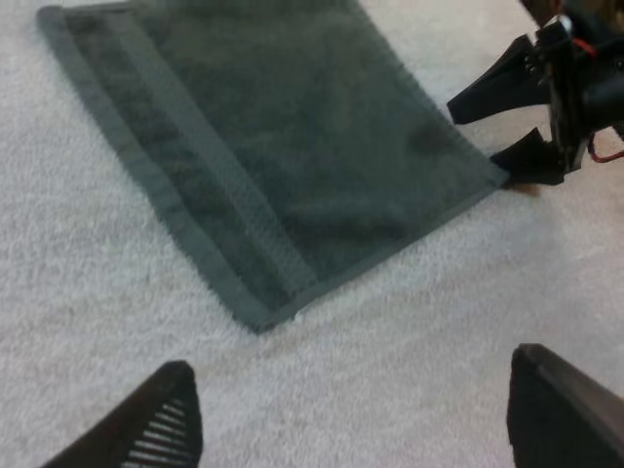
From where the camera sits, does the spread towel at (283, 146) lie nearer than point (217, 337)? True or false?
False.
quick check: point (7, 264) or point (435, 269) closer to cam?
Point (7, 264).
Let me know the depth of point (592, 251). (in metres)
About 0.49 m.
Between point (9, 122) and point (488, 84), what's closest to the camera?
Point (9, 122).
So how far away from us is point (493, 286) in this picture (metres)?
About 0.43 m.
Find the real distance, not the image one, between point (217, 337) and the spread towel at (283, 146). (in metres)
About 0.15 m.
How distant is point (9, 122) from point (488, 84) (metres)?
About 0.34 m.
